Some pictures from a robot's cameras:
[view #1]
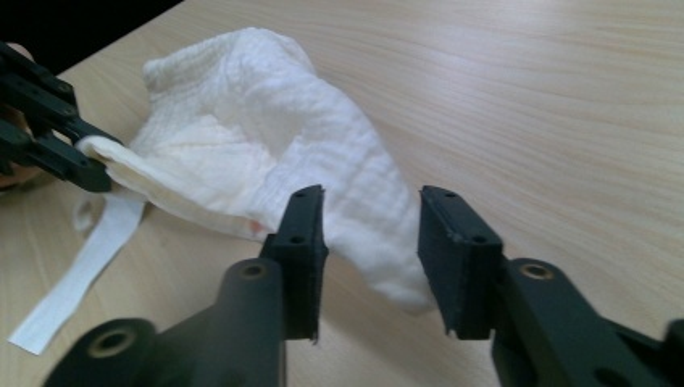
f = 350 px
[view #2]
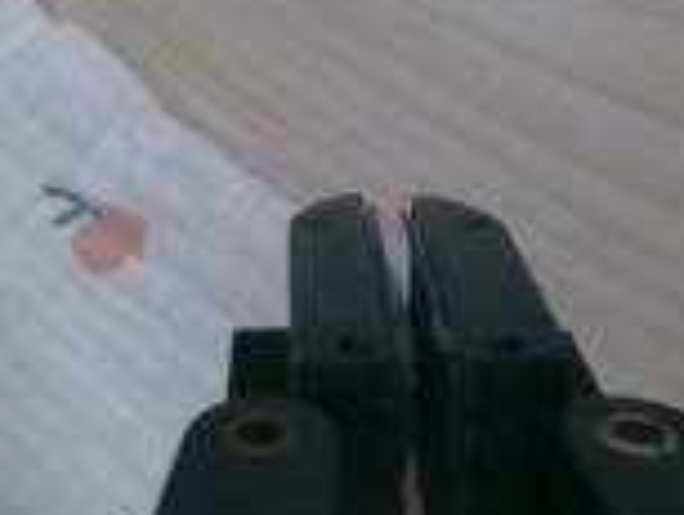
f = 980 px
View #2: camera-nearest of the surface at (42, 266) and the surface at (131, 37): surface at (42, 266)
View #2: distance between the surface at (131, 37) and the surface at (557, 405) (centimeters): 14.0
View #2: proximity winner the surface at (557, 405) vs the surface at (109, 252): surface at (557, 405)
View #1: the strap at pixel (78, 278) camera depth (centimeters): 20.2
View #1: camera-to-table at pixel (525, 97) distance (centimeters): 19.7
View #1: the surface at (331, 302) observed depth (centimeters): 15.0
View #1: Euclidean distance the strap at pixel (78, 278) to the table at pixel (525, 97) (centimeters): 27.6
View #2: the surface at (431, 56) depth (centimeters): 17.6
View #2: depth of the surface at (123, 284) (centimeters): 16.2
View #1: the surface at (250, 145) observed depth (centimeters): 20.7
